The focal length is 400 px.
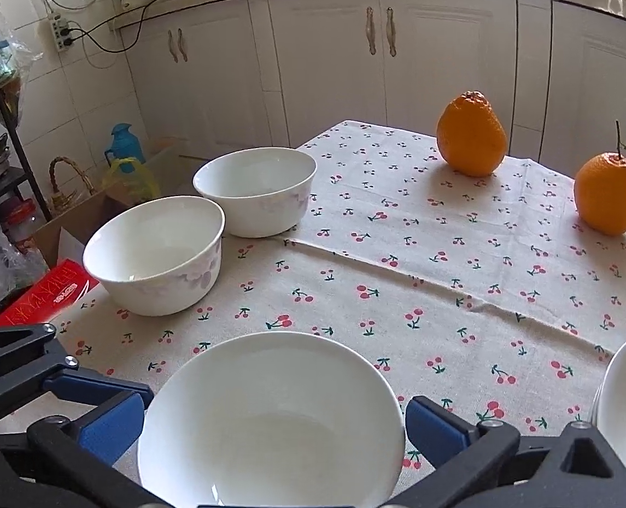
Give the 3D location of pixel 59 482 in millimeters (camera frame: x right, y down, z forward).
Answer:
(-50, 44, 60)

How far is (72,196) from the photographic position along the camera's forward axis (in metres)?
1.13

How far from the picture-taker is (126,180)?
1249 mm

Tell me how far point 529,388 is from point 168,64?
1.72 meters

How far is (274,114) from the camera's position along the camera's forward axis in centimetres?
139.0

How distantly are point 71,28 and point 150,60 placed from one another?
39.3 centimetres

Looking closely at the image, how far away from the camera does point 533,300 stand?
0.913ft

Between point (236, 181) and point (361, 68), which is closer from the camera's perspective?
point (236, 181)

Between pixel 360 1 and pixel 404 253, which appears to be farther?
pixel 360 1

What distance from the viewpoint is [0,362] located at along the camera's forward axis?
5.92 inches

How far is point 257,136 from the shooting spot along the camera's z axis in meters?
1.50

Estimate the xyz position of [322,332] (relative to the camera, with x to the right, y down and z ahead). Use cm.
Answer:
(0.7, 5.2, 27.0)

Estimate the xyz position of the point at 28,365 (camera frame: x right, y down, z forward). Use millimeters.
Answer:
(-137, 51, 157)

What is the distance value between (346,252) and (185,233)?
0.13 meters

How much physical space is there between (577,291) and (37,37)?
73.10 inches

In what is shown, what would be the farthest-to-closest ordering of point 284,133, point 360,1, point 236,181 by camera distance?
point 284,133 > point 360,1 > point 236,181

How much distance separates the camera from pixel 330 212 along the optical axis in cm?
38.6

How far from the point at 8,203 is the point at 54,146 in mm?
390

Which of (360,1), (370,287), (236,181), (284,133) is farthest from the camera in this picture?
(284,133)

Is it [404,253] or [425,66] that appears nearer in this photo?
[404,253]

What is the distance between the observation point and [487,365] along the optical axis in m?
0.23

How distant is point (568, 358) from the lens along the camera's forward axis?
0.23 metres

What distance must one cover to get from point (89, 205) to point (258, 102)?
0.71m
